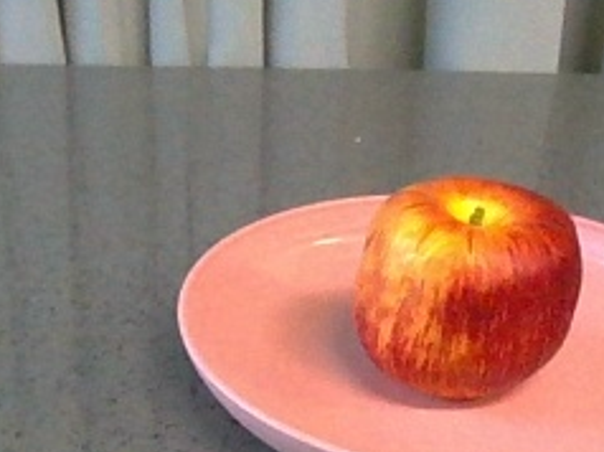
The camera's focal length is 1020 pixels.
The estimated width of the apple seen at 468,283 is 6.6 cm.
